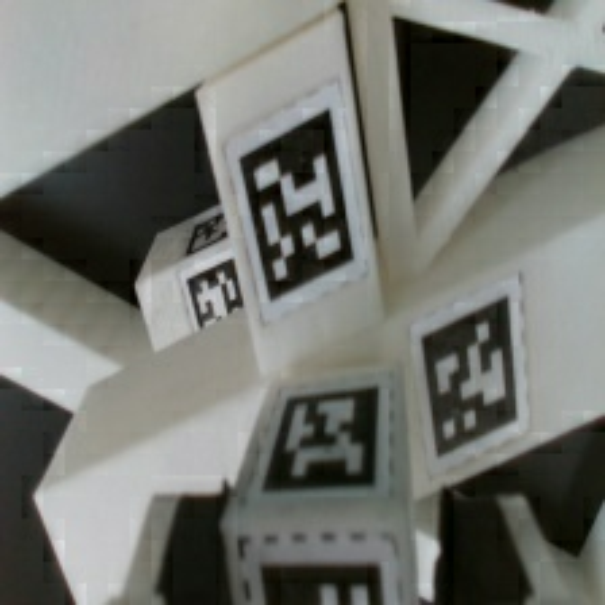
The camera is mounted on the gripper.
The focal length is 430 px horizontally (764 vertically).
Question: Work out how far pixel (560, 252) is from the camera's viewpoint. Use a full sentence.
Answer: The camera sees pixel (560, 252) at a depth of 3.7 inches.

Question: Estimate how far from the lens pixel (68, 387) is. Use a full sentence.
Answer: The depth of pixel (68, 387) is 7.7 inches.

Question: depth from camera for pixel (411, 382)
Use a full sentence.
Answer: The estimated depth of pixel (411, 382) from the camera is 3.9 inches.

Question: Quick one: depth of pixel (20, 36)? Use a full sentence.
Answer: The range from the camera to pixel (20, 36) is 3.4 inches.

Question: In this picture, how far from the camera is pixel (406, 114)? Use a full sentence.
Answer: The z-distance from the camera to pixel (406, 114) is 7.3 inches.

Question: Depth comparison between pixel (330, 203) and pixel (274, 541): which is farther? Use a full sentence.
Answer: In this photo, of pixel (330, 203) and pixel (274, 541), the more distant one is pixel (330, 203).

